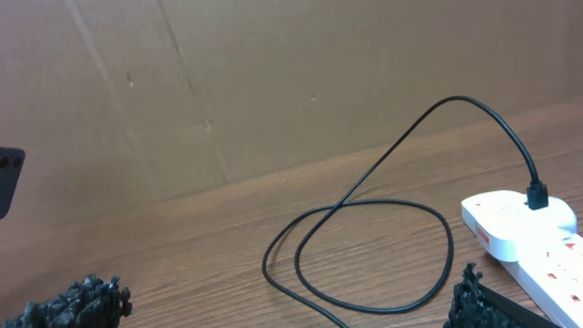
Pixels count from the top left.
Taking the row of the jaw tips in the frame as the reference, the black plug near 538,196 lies above it.
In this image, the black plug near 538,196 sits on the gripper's right.
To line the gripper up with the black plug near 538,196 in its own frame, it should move 22.7 centimeters to the right and 8.1 centimeters down.
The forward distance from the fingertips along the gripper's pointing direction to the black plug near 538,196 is 20.5 centimeters.
